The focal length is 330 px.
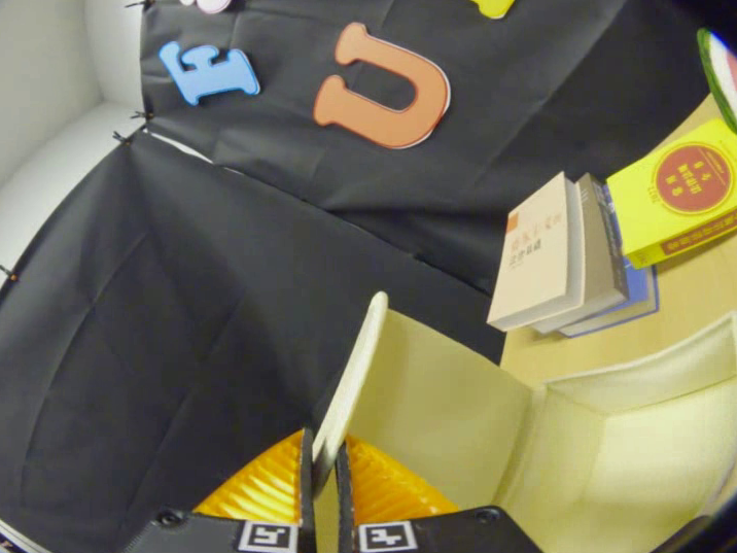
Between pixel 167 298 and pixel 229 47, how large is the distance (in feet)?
2.823

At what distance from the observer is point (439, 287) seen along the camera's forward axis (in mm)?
965

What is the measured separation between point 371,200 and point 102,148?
1.611m

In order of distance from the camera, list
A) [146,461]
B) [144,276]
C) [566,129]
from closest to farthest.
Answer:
[566,129]
[146,461]
[144,276]

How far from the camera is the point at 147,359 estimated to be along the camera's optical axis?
0.747m

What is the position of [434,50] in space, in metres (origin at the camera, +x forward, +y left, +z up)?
(0.523, -0.155, 0.540)

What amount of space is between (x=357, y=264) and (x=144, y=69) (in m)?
1.156

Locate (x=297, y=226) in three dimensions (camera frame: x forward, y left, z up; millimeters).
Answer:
(965, 208, 174)

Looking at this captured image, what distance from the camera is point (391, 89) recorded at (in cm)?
64.3

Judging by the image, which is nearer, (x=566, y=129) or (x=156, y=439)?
(x=566, y=129)

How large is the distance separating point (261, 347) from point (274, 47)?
930mm

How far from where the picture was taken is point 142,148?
3.161 ft

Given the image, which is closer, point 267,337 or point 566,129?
point 566,129

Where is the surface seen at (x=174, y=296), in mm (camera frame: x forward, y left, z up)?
(837, 555, -62)

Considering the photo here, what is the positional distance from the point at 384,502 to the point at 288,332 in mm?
827

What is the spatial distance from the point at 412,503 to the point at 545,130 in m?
0.757

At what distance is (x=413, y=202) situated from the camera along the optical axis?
2.833ft

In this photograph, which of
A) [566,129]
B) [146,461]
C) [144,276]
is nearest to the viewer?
[566,129]

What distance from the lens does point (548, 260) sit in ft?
1.483

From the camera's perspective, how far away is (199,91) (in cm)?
79.9

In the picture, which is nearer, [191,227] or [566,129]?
[566,129]

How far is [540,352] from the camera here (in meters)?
0.524

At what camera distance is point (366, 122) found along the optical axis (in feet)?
2.434
